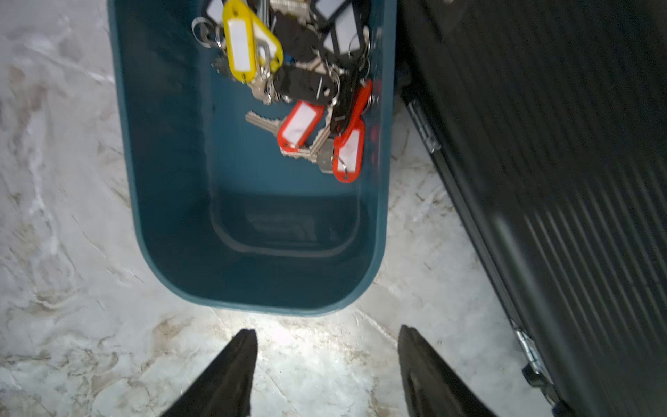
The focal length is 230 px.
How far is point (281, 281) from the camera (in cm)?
17.5
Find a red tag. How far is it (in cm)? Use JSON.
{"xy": [299, 124], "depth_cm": 19.0}
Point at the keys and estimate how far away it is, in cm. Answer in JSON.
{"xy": [307, 89], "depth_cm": 18.3}
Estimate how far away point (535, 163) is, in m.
0.12
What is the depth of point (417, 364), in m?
0.08
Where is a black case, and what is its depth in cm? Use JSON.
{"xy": [541, 144], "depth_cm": 11.5}
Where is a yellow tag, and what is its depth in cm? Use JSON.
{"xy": [240, 40], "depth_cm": 17.5}
